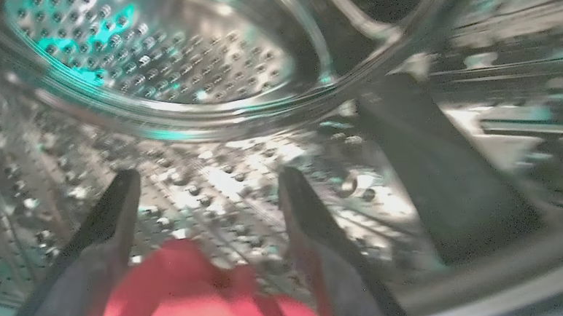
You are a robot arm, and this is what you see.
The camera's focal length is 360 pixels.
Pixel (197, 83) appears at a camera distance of 14.5 in.
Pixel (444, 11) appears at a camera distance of 13.5 in.
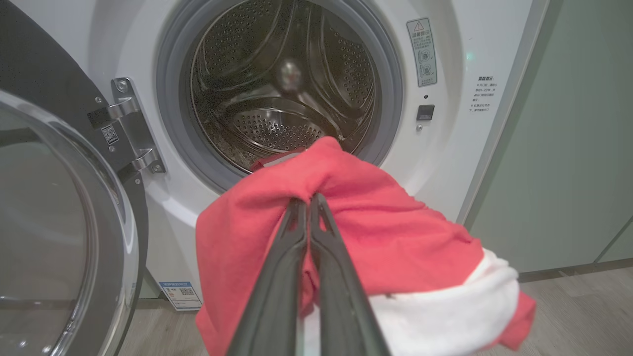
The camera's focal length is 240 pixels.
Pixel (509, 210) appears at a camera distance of 17.5 in.
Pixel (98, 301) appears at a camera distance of 9.2 in.
